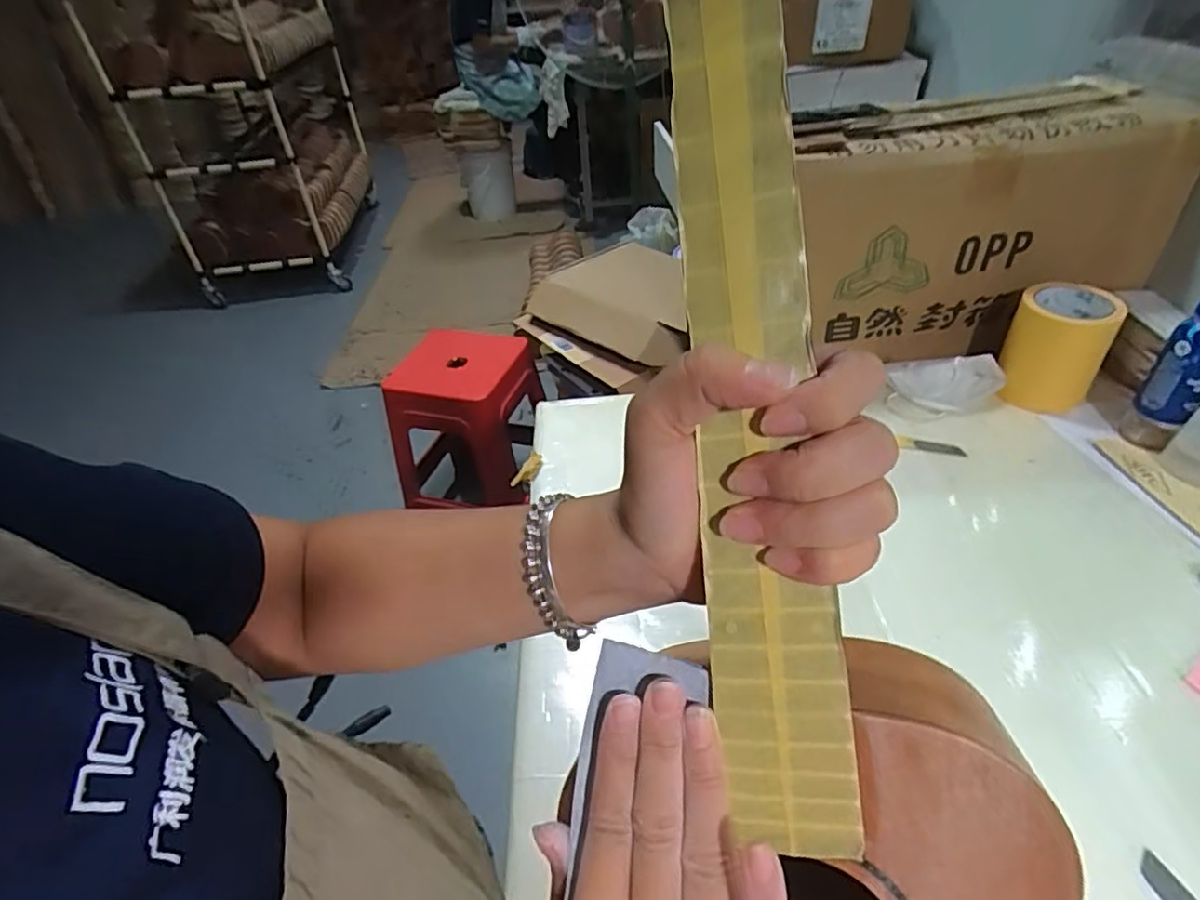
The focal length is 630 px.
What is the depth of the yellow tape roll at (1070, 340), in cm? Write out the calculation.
Endpoints: (1081, 285), (1033, 412)
True size ≈ 16.1 cm
Size in pixels = √((1081 - 1033)² + (412 - 285)²) = 136 px
Depth = focal length · true size / size in pixels = 630 · 16.1 / 136 = 74.6 cm
